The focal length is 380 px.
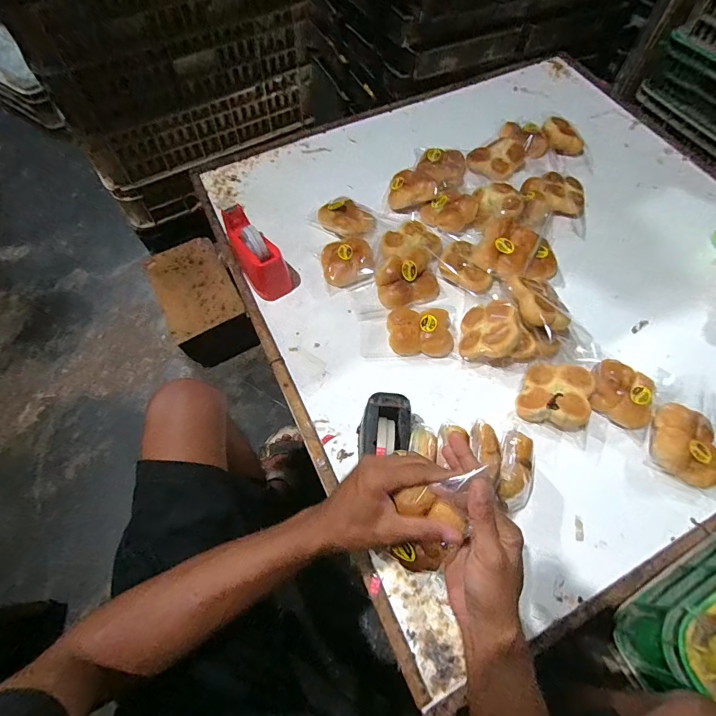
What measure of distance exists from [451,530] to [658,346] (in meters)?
0.66

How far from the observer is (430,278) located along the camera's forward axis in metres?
0.78

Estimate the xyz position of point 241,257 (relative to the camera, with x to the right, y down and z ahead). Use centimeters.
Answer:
(-24.9, -21.5, 82.2)

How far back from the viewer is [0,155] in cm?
131.2

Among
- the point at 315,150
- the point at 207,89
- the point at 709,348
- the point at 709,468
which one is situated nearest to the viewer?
the point at 709,468

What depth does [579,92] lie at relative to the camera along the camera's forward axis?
110.5 cm

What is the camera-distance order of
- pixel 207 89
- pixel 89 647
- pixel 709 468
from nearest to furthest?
pixel 89 647, pixel 709 468, pixel 207 89

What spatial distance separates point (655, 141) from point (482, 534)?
47.42 inches

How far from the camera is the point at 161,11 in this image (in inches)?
28.63

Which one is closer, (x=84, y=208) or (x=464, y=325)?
(x=464, y=325)

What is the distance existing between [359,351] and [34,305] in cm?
99.5

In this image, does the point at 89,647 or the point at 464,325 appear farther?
the point at 464,325

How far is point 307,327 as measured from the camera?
781 mm

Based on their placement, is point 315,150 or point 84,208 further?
point 84,208

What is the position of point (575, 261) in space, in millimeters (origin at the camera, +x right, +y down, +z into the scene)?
(477, -213, 845)

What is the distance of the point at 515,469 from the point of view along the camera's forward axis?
1.777 ft

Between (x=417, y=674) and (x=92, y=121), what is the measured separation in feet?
3.81

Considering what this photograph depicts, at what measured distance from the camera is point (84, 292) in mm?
1120

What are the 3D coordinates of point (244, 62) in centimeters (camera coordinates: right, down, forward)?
(-25.8, -67.2, 87.3)

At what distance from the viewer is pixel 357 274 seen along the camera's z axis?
2.655 feet

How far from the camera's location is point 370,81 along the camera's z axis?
50.00 inches

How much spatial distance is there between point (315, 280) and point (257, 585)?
0.60 m

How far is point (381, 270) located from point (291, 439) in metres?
0.45
